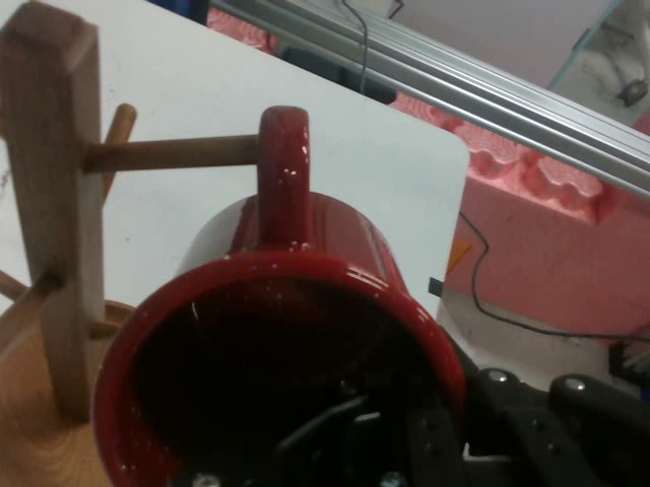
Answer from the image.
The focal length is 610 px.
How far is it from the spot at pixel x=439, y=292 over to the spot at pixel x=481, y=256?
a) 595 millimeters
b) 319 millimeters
a
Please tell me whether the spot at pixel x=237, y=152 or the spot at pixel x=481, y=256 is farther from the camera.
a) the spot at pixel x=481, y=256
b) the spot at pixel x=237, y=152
a
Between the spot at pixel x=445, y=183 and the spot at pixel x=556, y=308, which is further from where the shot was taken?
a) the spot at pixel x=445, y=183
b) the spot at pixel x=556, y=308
b
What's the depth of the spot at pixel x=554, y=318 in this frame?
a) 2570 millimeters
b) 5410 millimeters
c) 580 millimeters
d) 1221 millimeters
d
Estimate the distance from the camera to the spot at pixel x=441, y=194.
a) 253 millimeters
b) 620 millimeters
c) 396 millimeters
b
